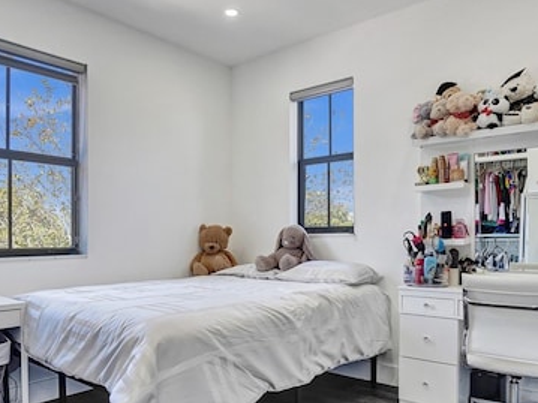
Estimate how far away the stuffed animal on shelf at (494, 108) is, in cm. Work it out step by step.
Endpoints: (492, 91), (492, 128)
Real span ≈ 24.7 cm
Span in the image = 128 − 91 = 37 px
Focal length ≈ 450 px
Distance from the camera = focal length × real span ÷ span in the image = 450 × 24.7 ÷ 37 = 300.4 cm
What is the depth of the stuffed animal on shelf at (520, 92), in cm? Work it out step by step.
Endpoints: (521, 69), (521, 123)
Real span ≈ 34.5 cm
Span in the image = 123 − 69 = 54 px
Distance from the camera = focal length × real span ÷ span in the image = 450 × 34.5 ÷ 54 = 287.5 cm
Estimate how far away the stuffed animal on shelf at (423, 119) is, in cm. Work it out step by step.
Endpoints: (425, 101), (423, 139)
Real span ≈ 27.9 cm
Span in the image = √((425 − 423)² + (139 − 101)²) = 38 px
Distance from the camera = focal length × real span ÷ span in the image = 450 × 27.9 ÷ 38 = 330.4 cm
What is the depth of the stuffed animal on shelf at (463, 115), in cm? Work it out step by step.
Endpoints: (461, 90), (461, 136)
Real span ≈ 31.1 cm
Span in the image = 136 − 90 = 46 px
Distance from the camera = focal length × real span ÷ span in the image = 450 × 31.1 ÷ 46 = 304.2 cm
